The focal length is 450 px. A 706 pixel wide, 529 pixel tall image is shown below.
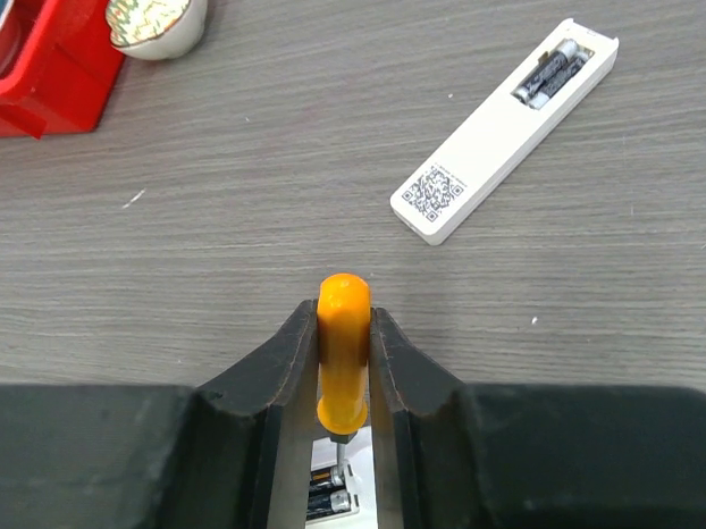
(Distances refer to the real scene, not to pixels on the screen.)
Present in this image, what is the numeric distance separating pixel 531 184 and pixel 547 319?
0.252 ft

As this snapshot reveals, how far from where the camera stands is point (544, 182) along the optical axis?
0.246 meters

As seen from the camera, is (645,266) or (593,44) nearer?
(645,266)

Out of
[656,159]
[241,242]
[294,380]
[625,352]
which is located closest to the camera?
[294,380]

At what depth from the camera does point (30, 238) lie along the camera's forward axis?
381 millimetres

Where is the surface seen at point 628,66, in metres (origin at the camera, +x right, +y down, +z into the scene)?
(0.157, -0.113, 0.252)

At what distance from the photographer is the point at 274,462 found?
0.181 feet

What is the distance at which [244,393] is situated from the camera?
0.247 feet

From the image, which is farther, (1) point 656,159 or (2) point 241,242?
(2) point 241,242

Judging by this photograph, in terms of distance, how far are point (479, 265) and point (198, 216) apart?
203mm

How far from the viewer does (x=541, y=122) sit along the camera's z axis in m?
0.237

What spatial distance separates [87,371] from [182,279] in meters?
0.095

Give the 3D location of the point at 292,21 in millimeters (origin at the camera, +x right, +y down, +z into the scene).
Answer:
(-49, -198, 358)

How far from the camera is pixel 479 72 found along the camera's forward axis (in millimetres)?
283

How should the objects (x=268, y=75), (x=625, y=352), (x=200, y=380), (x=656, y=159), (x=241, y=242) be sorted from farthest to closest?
(x=268, y=75) > (x=241, y=242) > (x=200, y=380) > (x=656, y=159) > (x=625, y=352)

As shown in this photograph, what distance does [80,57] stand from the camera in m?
0.367

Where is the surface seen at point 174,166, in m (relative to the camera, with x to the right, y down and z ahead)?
(-0.142, -0.078, 0.350)

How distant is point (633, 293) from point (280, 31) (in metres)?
0.316

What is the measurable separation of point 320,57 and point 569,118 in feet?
0.604

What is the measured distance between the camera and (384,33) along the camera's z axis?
320 millimetres

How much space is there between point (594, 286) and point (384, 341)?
6.34 inches

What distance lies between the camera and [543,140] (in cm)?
25.4

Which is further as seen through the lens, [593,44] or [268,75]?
[268,75]
